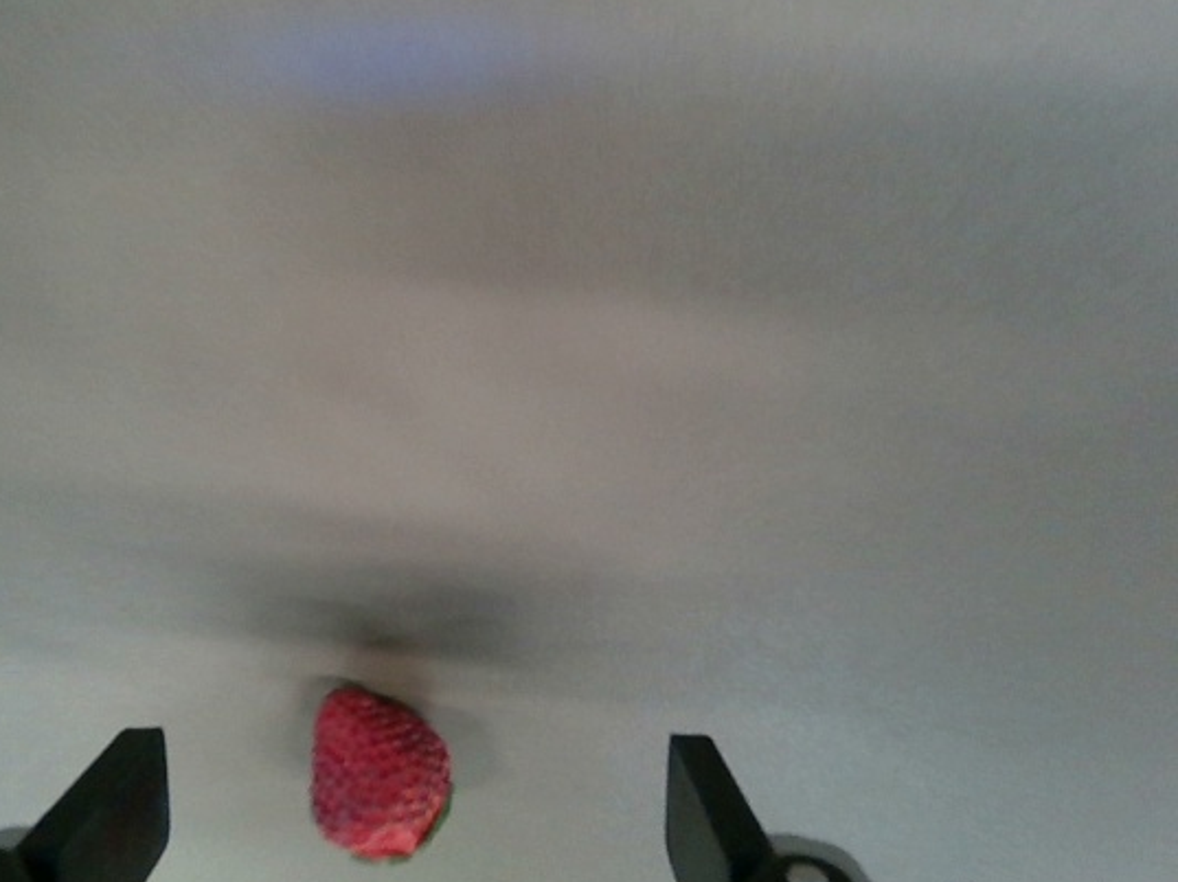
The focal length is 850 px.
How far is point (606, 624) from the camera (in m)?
0.18
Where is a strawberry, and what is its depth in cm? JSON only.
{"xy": [380, 764], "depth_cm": 18.2}
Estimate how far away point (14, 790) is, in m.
0.22
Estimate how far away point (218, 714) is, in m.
0.20
